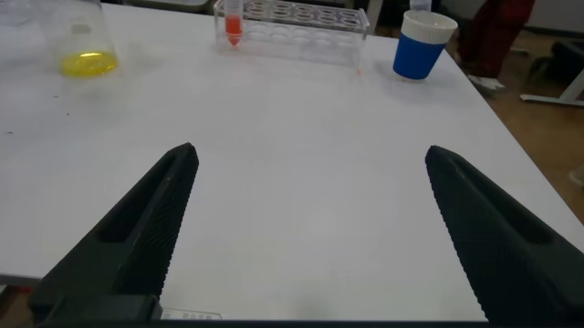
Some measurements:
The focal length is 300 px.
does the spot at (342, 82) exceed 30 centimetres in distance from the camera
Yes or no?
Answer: yes
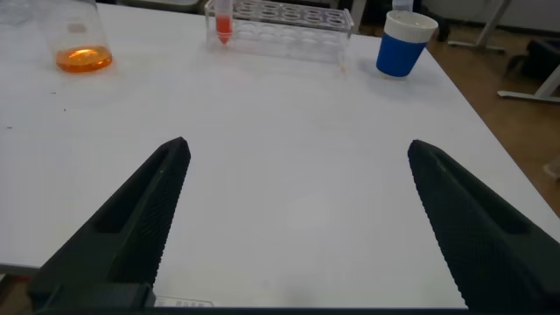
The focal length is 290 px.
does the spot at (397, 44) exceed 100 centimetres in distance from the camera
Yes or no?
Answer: no
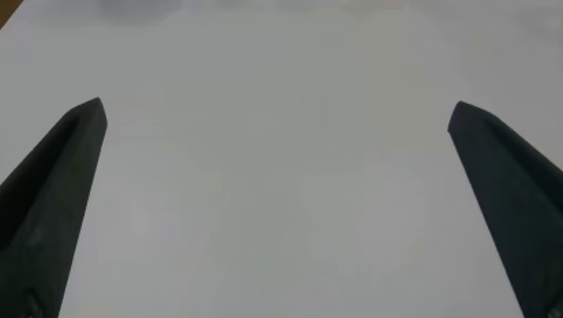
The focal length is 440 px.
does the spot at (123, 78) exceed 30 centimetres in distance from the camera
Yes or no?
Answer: yes
